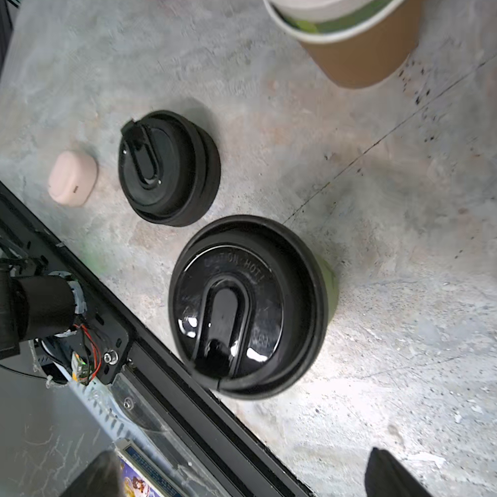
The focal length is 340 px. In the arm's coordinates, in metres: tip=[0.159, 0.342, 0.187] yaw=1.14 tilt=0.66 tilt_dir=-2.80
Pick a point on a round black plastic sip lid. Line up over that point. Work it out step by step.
Round black plastic sip lid: at (246, 290)
Going straight down, the gripper lands at: (350, 346)
Offset right in the picture ≈ -0.026 m
Offset up in the picture ≈ 0.044 m
Picture right, in the arm's axes = (cos(yaw), sin(yaw)) = (cos(1.14), sin(1.14)) = (0.418, 0.909)
Picture up, in the arm's axes = (-sin(yaw), cos(yaw)) = (-0.909, 0.418)
Move = offset right · picture right + offset up · picture up = -0.026 · (0.418, 0.909) + 0.044 · (-0.909, 0.418) = (-0.051, -0.005) m
Goal = tip + move = (0.159, 0.342) + (-0.051, -0.005) = (0.108, 0.337) m
Distance to move = √((-0.051)² + (-0.005)²) = 0.051 m
Lined up before the move (within 0.02 m)? 0.051 ≥ 0.02, so no
